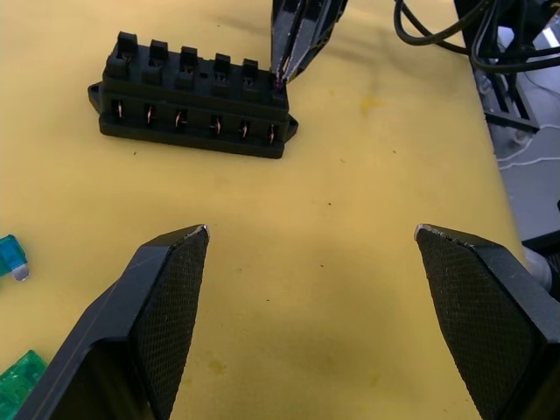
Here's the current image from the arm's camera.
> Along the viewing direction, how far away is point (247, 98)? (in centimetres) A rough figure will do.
Its depth is about 16 cm.
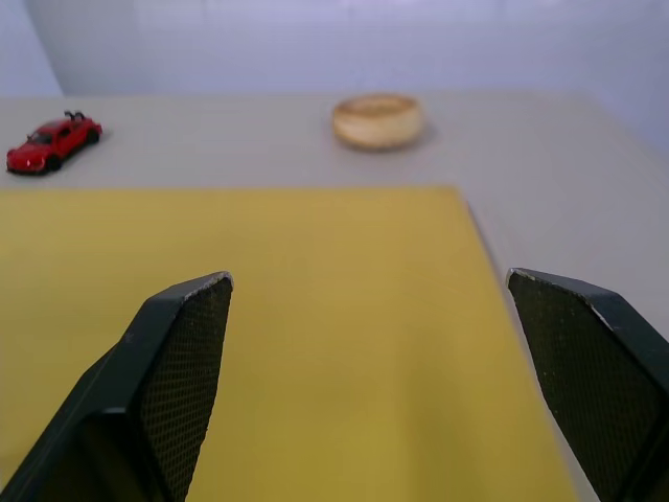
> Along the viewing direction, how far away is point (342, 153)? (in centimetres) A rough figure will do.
Its depth is about 41 cm.
